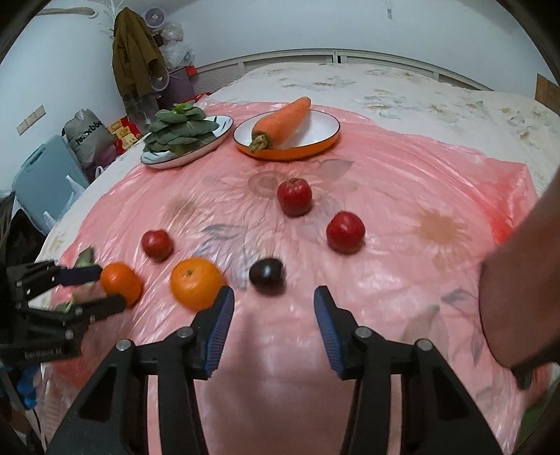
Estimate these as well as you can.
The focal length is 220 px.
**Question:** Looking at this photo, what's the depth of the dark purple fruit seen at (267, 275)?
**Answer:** ~15.5 cm.

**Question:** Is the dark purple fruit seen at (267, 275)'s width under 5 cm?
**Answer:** Yes.

